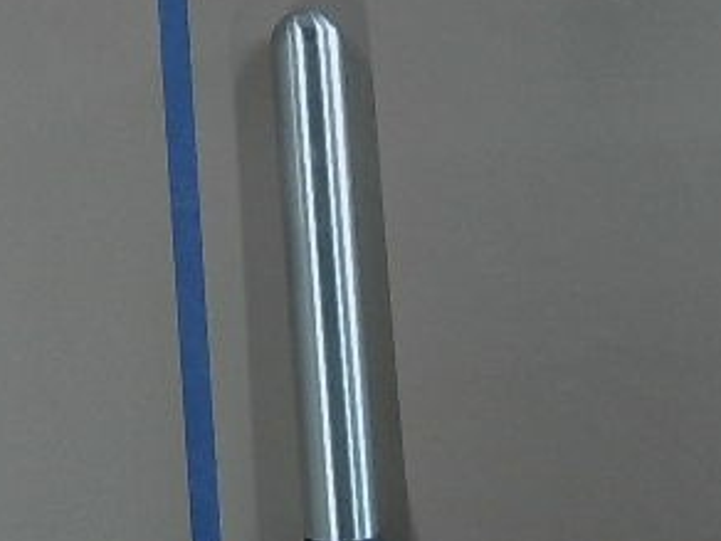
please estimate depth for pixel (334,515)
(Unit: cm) 37.7
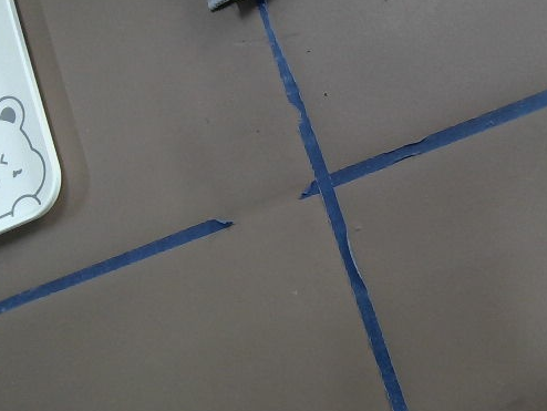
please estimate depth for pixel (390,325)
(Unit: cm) 33.5
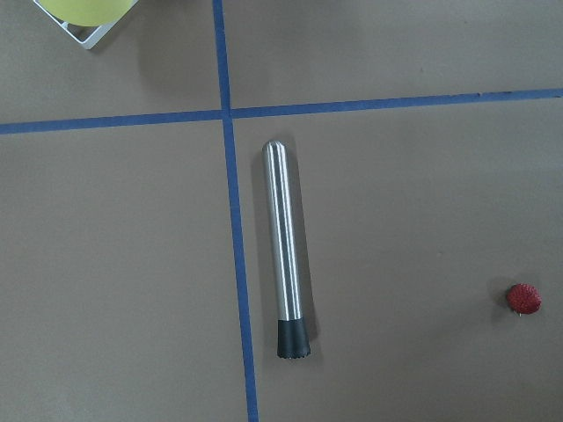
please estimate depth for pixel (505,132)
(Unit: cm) 43.3
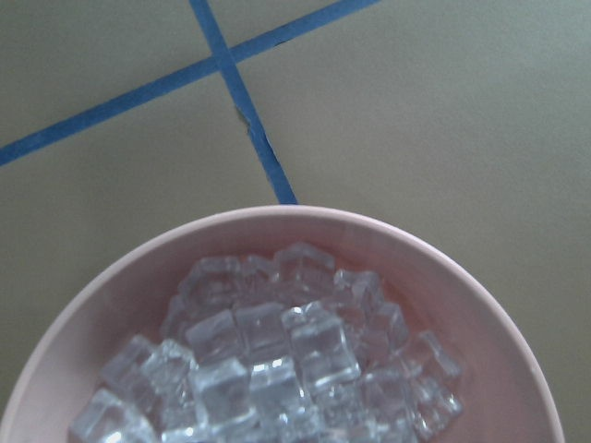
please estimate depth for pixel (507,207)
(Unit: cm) 24.8
